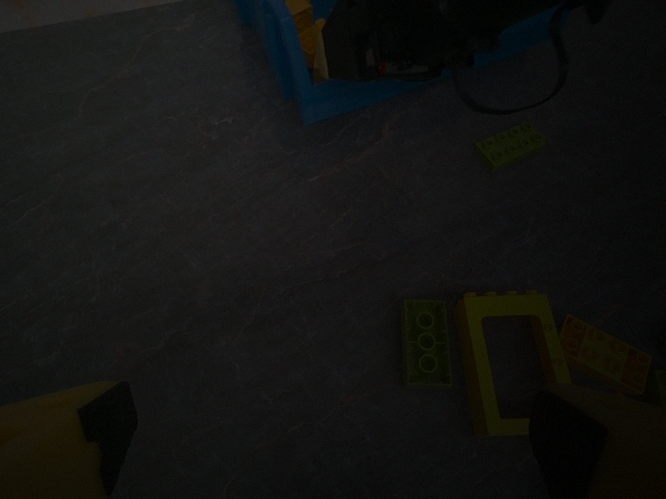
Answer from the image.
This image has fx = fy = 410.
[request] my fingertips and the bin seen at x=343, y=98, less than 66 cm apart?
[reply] Yes.
